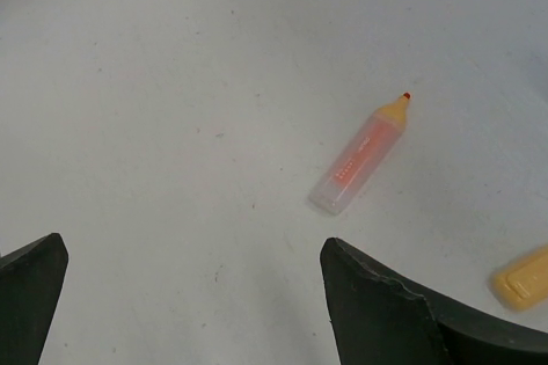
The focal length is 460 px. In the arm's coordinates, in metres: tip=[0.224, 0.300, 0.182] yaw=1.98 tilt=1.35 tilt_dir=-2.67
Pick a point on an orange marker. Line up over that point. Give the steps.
Orange marker: at (364, 153)
Going straight down, the gripper lands at: (264, 332)
Gap right in the image ≈ 0.076 m
Gap up in the image ≈ 0.112 m
Image right, in the arm's axes = (cos(yaw), sin(yaw)) = (cos(1.98), sin(1.98)) = (-0.398, 0.917)
Image up, in the arm's axes = (-sin(yaw), cos(yaw)) = (-0.917, -0.398)
Move = gap right * image right + gap up * image up = 0.076 * (-0.398, 0.917) + 0.112 * (-0.917, -0.398) = (-0.133, 0.025) m
Goal = tip + move = (0.224, 0.300) + (-0.133, 0.025) = (0.091, 0.325) m
Distance to move = sqrt((-0.133)^2 + 0.025^2) = 0.135 m
Lined up to begin with (within 0.02 m)? 0.135 >= 0.02, so no
